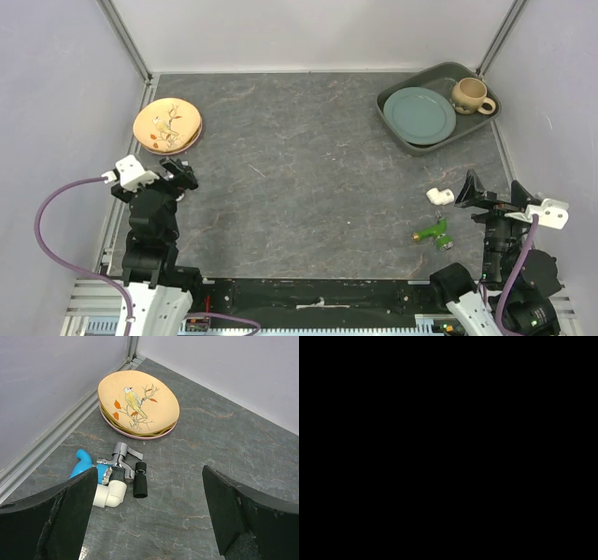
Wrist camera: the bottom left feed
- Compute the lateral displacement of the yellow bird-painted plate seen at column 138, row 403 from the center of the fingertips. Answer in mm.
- left: 33 mm
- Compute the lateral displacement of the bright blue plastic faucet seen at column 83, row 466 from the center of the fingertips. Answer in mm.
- left: 125 mm
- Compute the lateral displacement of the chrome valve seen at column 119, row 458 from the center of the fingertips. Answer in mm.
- left: 64 mm
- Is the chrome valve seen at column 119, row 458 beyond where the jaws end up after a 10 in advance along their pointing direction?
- no
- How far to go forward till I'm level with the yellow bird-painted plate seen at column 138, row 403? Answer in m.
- approximately 0.292 m
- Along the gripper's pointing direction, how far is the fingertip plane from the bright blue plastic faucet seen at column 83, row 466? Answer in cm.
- approximately 10.9 cm
